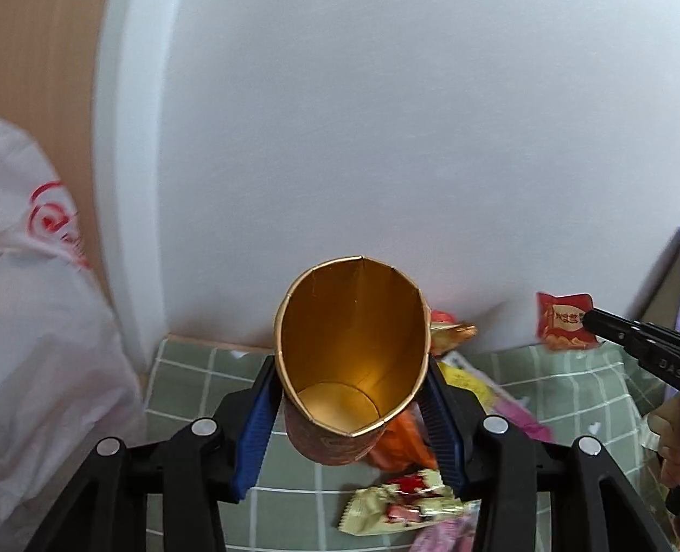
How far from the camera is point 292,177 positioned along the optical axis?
0.737 ft

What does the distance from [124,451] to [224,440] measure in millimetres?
27

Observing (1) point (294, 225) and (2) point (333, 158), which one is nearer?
(2) point (333, 158)

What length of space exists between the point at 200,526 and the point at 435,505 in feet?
0.69

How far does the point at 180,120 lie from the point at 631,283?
0.53 meters

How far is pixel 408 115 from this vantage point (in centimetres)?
20.5

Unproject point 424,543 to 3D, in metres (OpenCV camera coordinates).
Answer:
(0.061, 0.194, 0.179)

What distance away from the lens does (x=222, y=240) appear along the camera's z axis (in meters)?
0.25

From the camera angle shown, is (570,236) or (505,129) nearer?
(505,129)

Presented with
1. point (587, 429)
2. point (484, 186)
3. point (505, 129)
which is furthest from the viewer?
point (587, 429)

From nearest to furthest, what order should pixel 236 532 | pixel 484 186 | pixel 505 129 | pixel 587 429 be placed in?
1. pixel 236 532
2. pixel 505 129
3. pixel 484 186
4. pixel 587 429

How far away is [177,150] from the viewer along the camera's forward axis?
0.20 m

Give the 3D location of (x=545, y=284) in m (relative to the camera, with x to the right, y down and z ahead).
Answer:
(0.214, 0.008, 0.301)

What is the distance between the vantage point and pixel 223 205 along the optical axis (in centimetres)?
23.1

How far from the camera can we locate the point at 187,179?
21.6 cm

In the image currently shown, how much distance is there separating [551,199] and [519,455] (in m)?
0.26

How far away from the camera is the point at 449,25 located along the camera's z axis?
0.17 m

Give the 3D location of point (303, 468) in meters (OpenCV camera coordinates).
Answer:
(-0.028, 0.147, 0.224)

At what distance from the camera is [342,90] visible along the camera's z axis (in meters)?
0.19

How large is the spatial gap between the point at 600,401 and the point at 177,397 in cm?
44.2

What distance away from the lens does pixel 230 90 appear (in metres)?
0.18

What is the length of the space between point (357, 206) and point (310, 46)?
0.391 ft

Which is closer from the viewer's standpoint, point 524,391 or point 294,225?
point 294,225
